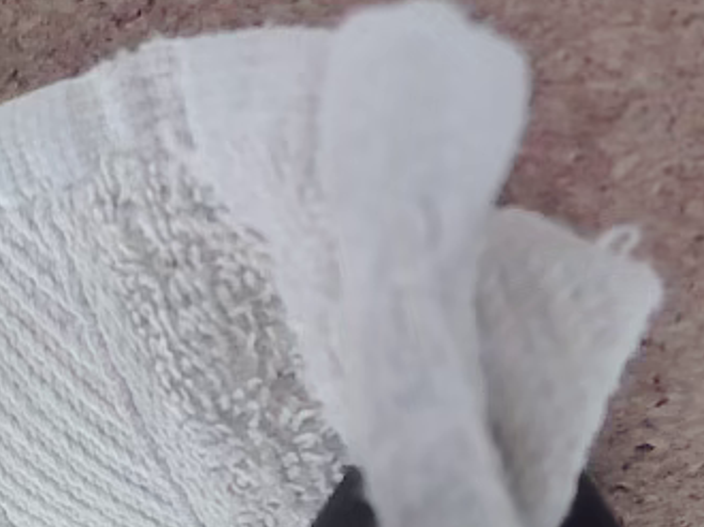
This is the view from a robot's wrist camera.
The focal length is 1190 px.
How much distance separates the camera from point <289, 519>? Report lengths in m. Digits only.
0.110
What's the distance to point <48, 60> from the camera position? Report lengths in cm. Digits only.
10.4
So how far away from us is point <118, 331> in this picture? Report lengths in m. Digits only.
0.108
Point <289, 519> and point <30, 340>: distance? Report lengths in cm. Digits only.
3.0
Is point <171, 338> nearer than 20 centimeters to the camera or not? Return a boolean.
True
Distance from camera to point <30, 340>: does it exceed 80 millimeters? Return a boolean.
True
